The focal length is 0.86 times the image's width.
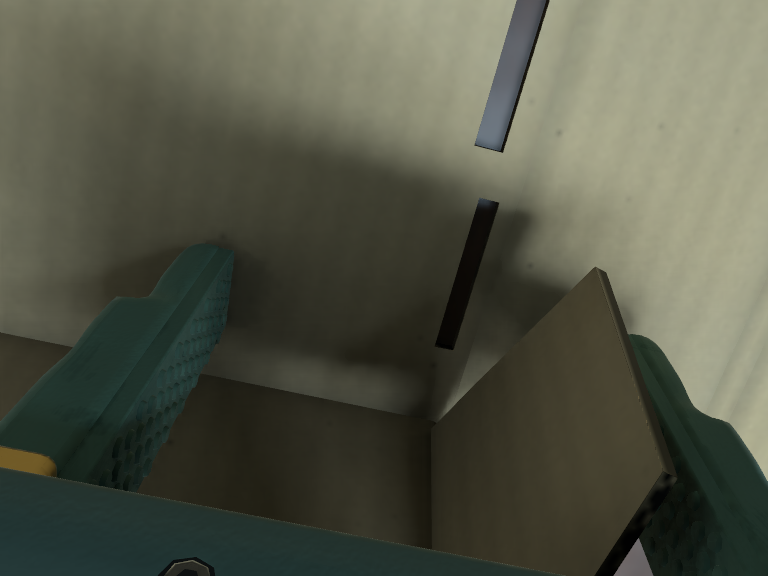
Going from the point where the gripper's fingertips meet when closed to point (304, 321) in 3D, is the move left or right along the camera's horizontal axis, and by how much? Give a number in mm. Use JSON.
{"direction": "left", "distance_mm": 26}

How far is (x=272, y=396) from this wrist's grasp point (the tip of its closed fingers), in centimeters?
3.9

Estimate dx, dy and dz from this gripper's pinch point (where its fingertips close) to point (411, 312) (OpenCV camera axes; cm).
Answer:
(-0.1, -0.3, 0.3)

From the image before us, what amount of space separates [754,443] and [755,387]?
0.64 inches

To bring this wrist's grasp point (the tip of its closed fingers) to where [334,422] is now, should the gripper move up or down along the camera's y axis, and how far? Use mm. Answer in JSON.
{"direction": "down", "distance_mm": 23}

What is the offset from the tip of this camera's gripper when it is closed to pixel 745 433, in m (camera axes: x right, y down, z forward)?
(0.085, 0.028, 0.018)

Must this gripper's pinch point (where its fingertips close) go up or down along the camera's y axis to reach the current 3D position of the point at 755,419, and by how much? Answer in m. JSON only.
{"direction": "down", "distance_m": 0.024}

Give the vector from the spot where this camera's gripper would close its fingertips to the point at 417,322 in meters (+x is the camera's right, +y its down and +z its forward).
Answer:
(0.000, -0.001, 0.004)

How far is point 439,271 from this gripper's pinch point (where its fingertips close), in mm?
14

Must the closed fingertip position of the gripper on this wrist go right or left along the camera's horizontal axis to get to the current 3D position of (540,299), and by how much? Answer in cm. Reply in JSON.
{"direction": "right", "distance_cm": 2.9}

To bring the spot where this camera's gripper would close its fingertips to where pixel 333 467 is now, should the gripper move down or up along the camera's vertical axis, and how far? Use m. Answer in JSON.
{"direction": "down", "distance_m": 0.031}

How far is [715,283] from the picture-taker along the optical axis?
157 mm

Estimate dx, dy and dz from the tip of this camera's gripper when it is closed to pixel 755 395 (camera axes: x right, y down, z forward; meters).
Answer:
(0.085, 0.018, 0.015)

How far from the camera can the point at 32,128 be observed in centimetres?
13.9

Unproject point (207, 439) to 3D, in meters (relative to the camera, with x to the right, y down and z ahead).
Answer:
(-0.038, 0.033, 0.145)

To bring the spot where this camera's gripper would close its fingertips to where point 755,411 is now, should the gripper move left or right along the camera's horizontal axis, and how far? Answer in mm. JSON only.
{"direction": "right", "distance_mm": 86}

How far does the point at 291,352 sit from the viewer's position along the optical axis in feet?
0.52

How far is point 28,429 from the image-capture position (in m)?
0.08
